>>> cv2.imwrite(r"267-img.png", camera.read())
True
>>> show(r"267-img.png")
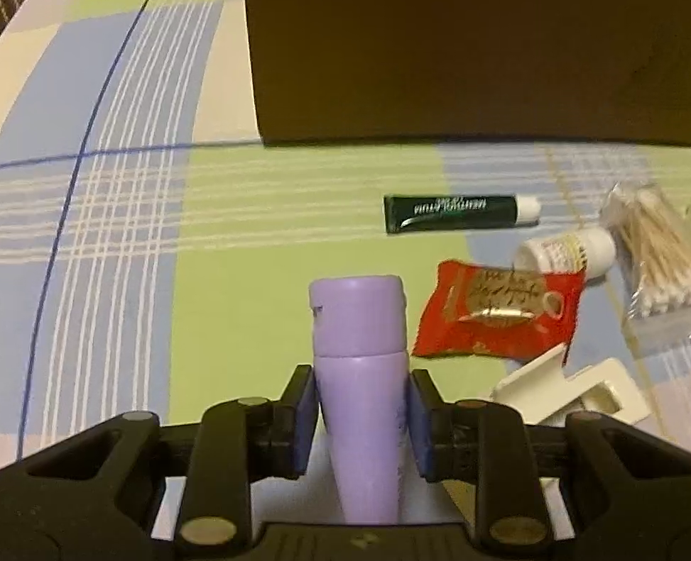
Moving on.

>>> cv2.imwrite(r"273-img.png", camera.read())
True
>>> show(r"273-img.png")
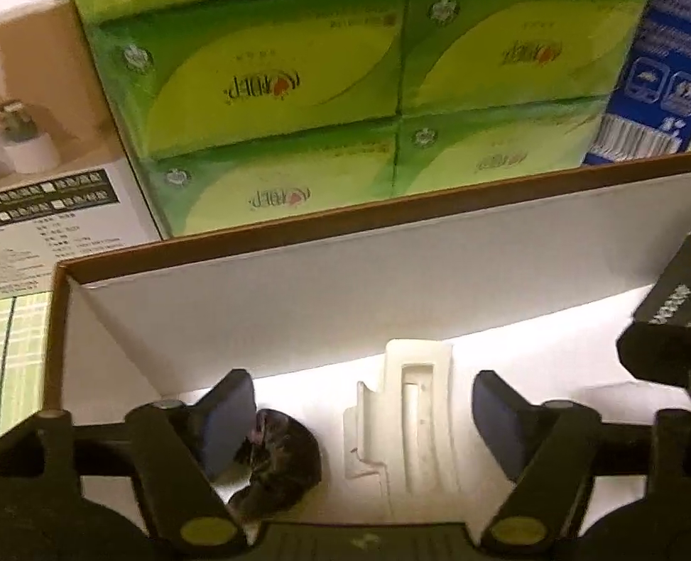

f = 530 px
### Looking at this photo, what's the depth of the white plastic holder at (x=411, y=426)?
approximately 0.233 meters

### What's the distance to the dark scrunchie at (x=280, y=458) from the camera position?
approximately 0.209 meters

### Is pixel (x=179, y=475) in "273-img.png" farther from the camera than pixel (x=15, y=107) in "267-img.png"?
nope

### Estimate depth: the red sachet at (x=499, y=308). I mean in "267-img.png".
approximately 0.208 meters

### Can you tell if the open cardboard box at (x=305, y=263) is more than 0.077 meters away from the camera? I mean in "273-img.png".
yep

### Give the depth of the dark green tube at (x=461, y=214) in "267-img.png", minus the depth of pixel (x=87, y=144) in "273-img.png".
0.047 meters

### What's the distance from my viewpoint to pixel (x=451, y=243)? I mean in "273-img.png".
approximately 0.196 meters

